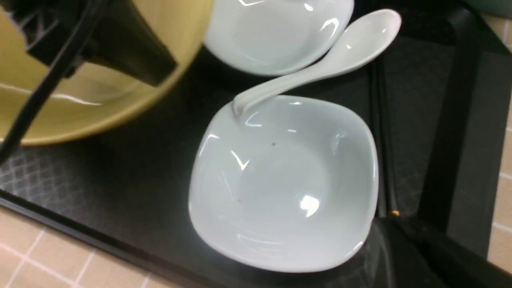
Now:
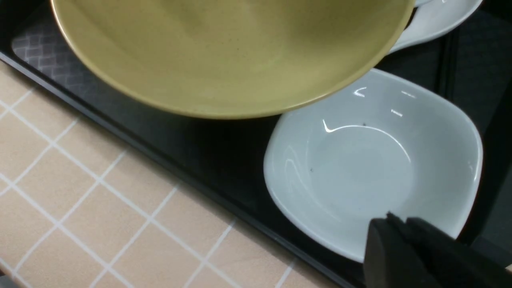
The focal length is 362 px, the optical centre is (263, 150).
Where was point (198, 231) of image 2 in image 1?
out of view
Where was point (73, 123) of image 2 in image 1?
[35, 233]
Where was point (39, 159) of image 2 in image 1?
[8, 276]
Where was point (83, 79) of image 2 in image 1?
[37, 187]
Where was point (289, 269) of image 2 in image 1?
out of view
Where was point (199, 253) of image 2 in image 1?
out of view
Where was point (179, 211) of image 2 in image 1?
out of view
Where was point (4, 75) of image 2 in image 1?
out of view
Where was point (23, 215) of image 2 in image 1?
out of view
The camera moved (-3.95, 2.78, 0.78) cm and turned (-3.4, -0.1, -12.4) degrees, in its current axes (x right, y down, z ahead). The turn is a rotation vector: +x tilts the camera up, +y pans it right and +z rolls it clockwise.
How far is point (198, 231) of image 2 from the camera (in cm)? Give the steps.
Match in image 1: out of view, so can't triangulate
Depth by eye ≈ 24.1 cm
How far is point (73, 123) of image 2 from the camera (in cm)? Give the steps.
Match in image 1: (35, 233)
Lens distortion: small
With the camera's turn undone = (35, 233) rotated by (3.4, 0.1, 12.4) degrees = (28, 161)
Parallax in x = 28 - 73 = -45 px
Pixels from centre = 28 - 263 = -235 px
Depth = (focal length · move right - pixels from centre · move ahead) / parallax = (362 · (-3.95) - (-235) · 0.78) / (-45) = (-1429.9 - (-183.3)) / (-45) = -1246.6 / (-45) = 27.7 cm
